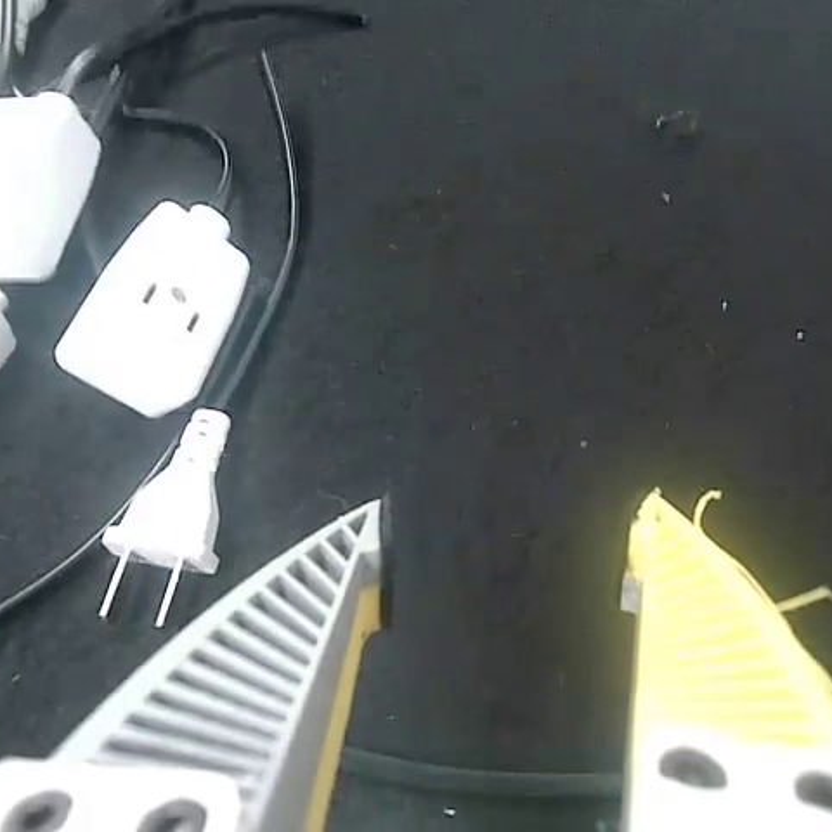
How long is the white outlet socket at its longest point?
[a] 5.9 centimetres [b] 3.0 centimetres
[a]
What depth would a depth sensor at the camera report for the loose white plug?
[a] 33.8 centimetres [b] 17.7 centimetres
[b]
